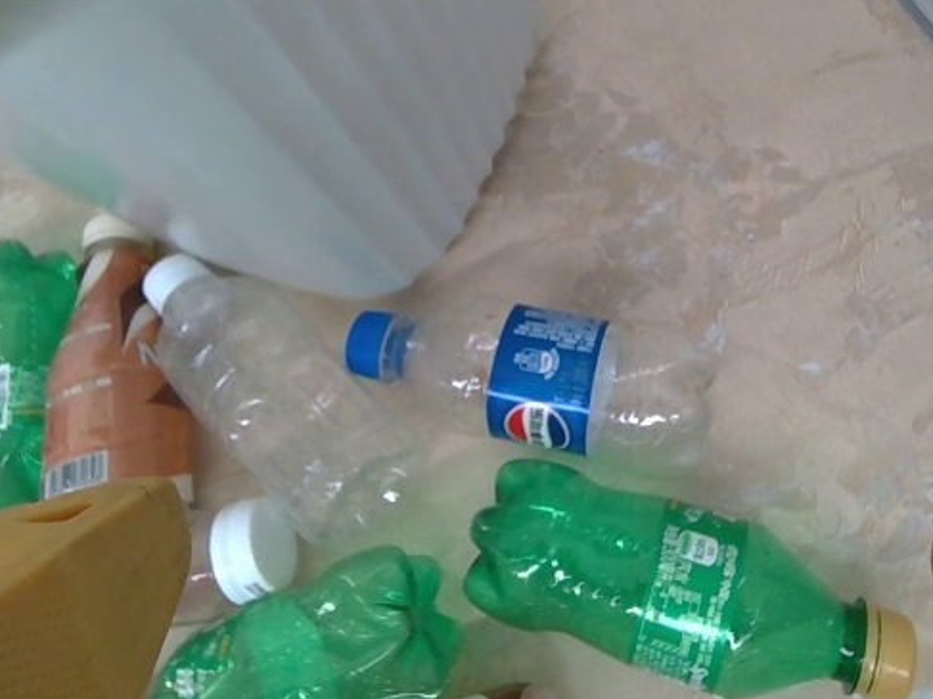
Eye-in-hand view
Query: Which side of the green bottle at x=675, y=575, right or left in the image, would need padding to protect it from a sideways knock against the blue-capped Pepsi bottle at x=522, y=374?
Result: left
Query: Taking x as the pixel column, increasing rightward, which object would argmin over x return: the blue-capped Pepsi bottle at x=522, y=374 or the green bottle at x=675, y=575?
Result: the blue-capped Pepsi bottle
